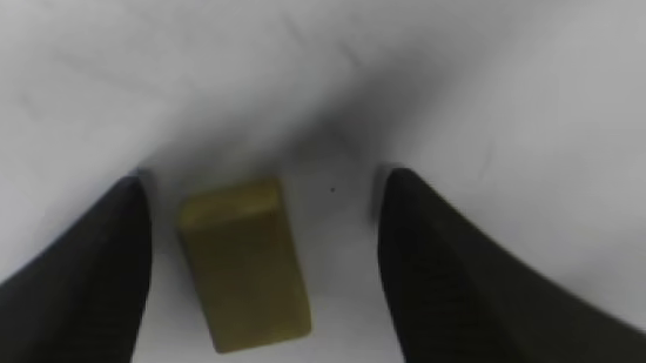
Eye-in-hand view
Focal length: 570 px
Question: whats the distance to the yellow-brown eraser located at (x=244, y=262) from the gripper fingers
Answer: 0.4 inches

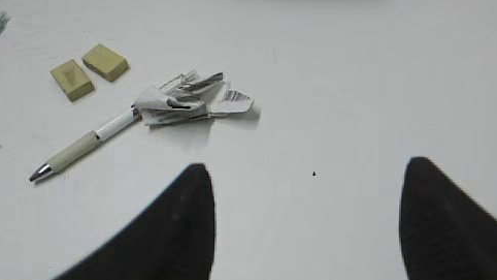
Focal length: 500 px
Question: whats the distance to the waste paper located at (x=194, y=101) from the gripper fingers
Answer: 12.0 inches

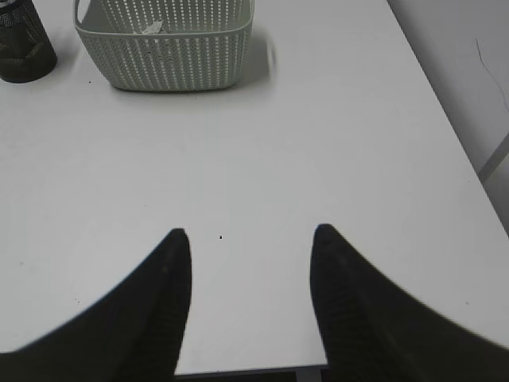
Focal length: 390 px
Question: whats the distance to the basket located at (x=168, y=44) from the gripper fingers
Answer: 14.4 inches

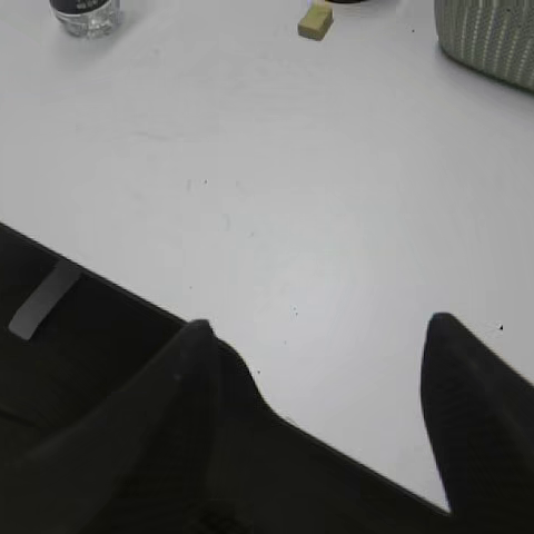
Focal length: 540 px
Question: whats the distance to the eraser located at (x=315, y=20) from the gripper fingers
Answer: 17.1 inches

